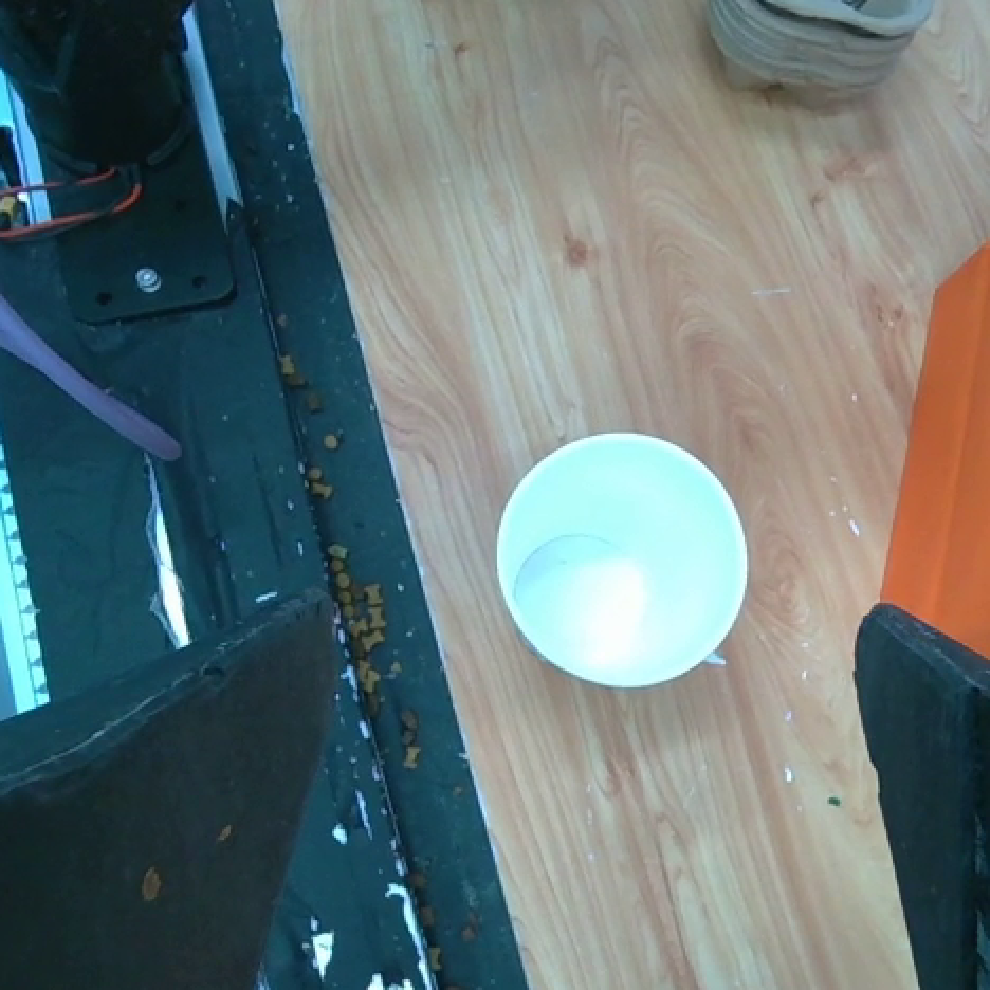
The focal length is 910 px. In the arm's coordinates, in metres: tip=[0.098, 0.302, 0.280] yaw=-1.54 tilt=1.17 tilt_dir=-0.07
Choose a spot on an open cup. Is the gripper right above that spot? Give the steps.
Open cup: pixel (620, 557)
Where the gripper would land: (491, 712)
Gap right in the image ≈ 0.057 m
Gap up in the image ≈ 0.071 m
Image right, in the arm's axes = (cos(yaw), sin(yaw)) = (cos(-1.54), sin(-1.54)) = (0.031, -1.000)
Image up, in the arm's axes = (-sin(yaw), cos(yaw)) = (1.000, 0.031)
Move = gap right × image right + gap up × image up = 0.057 × (0.031, -1.000) + 0.071 × (1.000, 0.031) = (0.073, -0.055) m
Target = tip + move = (0.098, 0.302) + (0.073, -0.055) = (0.171, 0.247) m
Distance to move = √(0.073² + (-0.055)²) = 0.091 m
Lined up (within 0.02 m)? 0.091 ≥ 0.02, so no
